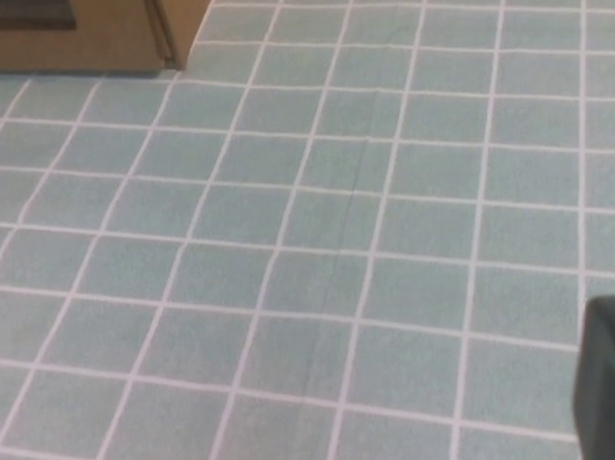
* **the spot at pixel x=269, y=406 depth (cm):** 35.2
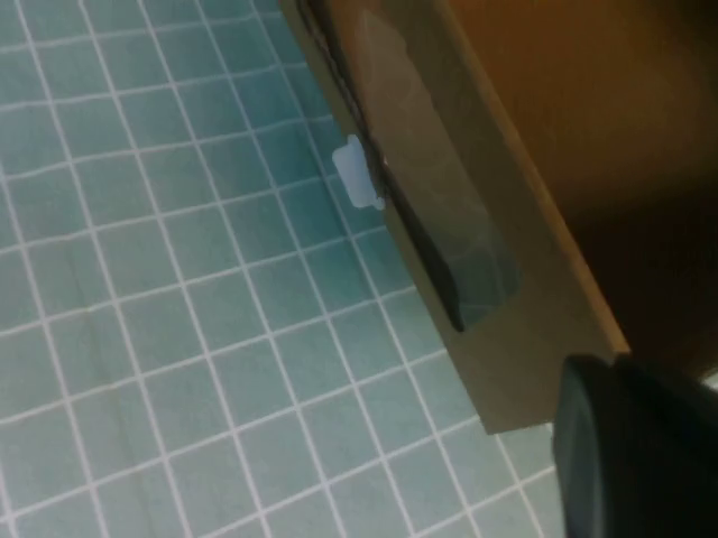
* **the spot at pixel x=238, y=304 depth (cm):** 43.3
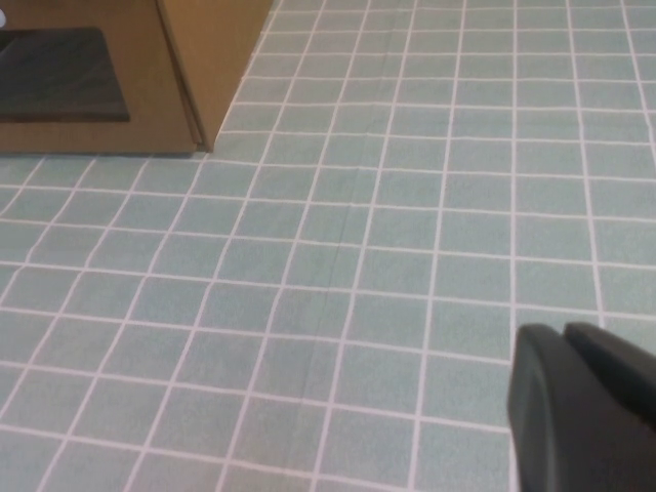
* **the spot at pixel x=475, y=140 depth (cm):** 47.9
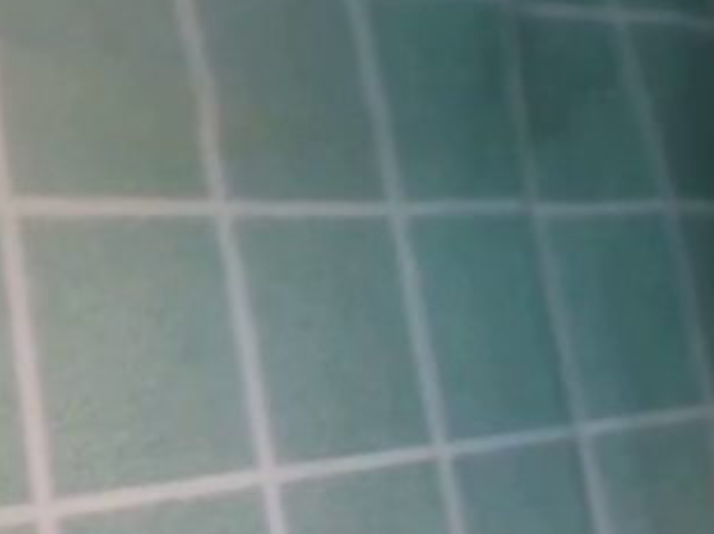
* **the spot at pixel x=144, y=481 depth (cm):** 24.1
